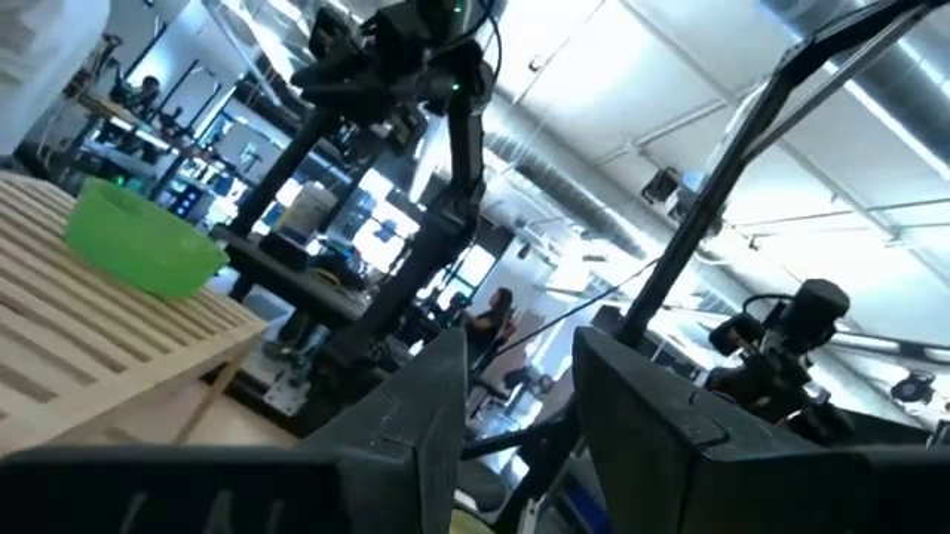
Query: to reach the green bowl seen at (126, 236) do the jaws go right?
Result: no
Query: If the end effector travels 96 mm straight along where it's pointed, does it stop short of the green bowl seen at (126, 236)?
Result: yes
